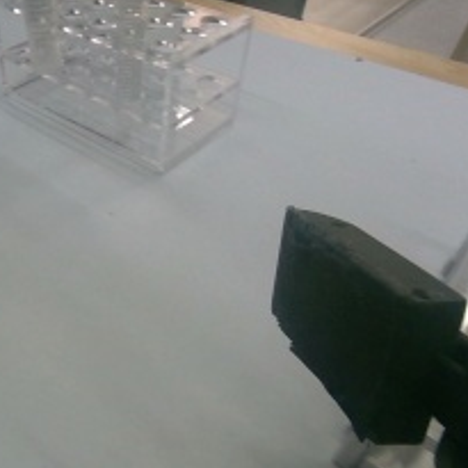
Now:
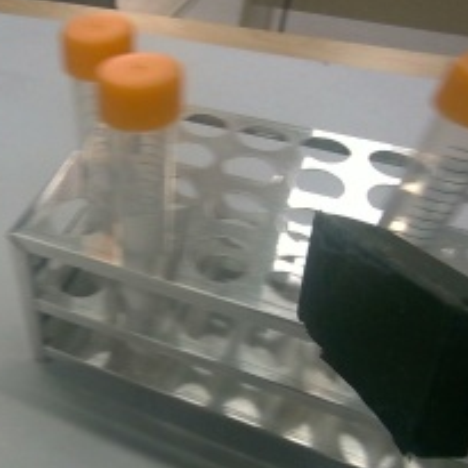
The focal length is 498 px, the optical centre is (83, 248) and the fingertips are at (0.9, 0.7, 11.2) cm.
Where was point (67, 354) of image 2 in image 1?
[381, 467]
